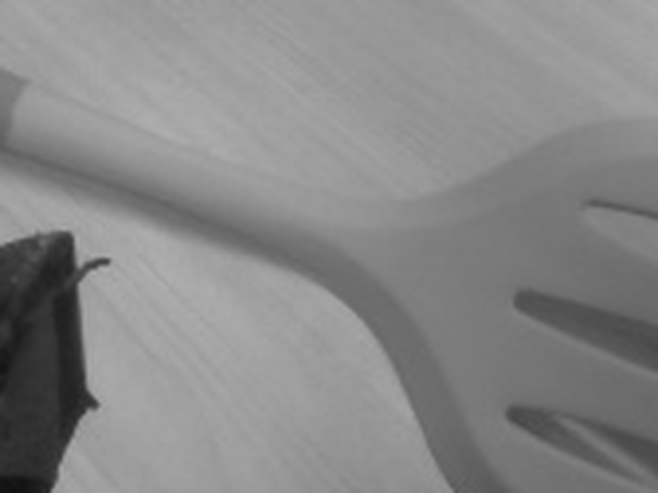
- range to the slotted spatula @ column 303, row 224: 19 centimetres
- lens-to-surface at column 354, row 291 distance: 18 centimetres
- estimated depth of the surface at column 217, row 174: 19 centimetres
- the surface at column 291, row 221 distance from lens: 19 centimetres
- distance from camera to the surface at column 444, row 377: 17 centimetres
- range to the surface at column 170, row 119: 20 centimetres
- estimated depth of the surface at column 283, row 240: 18 centimetres
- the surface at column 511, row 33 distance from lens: 22 centimetres
